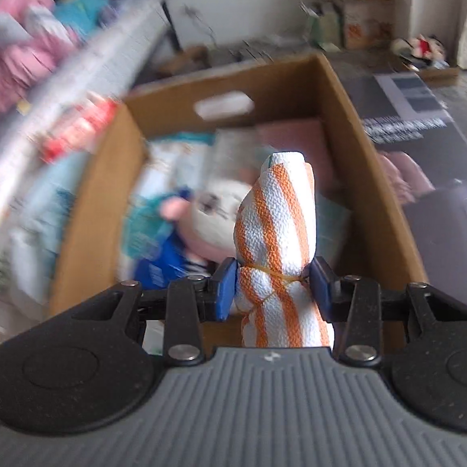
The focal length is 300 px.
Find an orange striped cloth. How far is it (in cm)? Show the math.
Pixel: (275, 218)
Edges: (236, 258), (315, 248)
Apparent size = √((315 - 236)² + (258 - 248)²) = 80 px
Physical size ≈ 3.5 cm
Distance = focal length × physical size / apparent size = 300 × 3.5 / 80 = 13.1 cm
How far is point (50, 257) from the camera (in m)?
0.245
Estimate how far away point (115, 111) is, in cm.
36.8
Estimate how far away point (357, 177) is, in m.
0.285
